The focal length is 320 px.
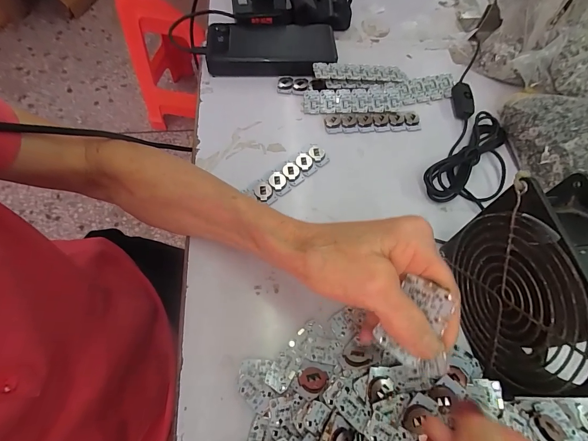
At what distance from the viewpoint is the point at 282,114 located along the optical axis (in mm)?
367

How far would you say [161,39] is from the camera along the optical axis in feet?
4.696

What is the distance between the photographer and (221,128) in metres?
0.354

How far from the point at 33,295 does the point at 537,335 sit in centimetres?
34.7

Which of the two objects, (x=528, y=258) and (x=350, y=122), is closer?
(x=528, y=258)

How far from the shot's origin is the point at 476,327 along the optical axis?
0.800ft

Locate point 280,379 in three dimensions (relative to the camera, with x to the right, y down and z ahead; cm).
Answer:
(-1.0, 11.4, 22.7)

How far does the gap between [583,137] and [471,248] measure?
18.6cm

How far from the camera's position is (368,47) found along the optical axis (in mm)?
435

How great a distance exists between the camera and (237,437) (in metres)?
0.216

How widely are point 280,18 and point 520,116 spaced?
11.74 inches

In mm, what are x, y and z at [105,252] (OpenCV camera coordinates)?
(-246, 42, 414)

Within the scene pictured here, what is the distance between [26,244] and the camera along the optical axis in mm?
242

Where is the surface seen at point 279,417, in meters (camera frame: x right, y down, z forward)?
(-0.010, 0.132, 0.212)

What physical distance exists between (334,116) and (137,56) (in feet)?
3.646

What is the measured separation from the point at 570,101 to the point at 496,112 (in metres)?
0.063

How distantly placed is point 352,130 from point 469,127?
134mm

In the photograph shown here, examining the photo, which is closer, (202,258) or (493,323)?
(493,323)

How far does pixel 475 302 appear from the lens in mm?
245

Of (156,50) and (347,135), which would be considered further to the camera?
(156,50)

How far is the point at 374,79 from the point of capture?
0.379 m

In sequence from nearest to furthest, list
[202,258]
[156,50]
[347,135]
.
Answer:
[202,258]
[347,135]
[156,50]

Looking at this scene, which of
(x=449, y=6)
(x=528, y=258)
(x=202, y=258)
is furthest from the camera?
(x=449, y=6)
